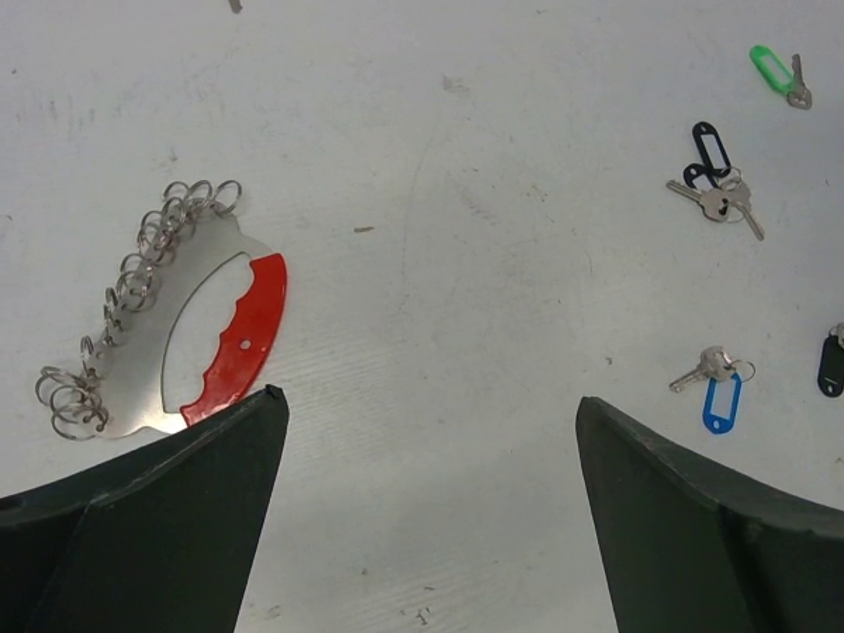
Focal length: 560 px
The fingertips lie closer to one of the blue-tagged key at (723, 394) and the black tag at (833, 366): the blue-tagged key.
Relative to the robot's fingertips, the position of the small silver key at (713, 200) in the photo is higher.
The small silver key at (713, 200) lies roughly 35.8 cm from the fingertips.
